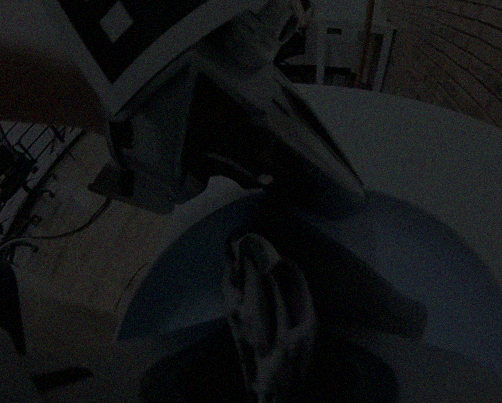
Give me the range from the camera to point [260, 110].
6.0 cm.
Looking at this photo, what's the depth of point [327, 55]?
192.9 cm.
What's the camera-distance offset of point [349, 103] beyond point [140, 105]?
20.9 cm.
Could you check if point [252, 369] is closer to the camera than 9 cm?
Yes.
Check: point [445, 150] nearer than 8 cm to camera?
No.
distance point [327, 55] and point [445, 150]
248.6 cm.
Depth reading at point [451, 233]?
9.2 cm.
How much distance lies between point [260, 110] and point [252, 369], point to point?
9.4 cm.
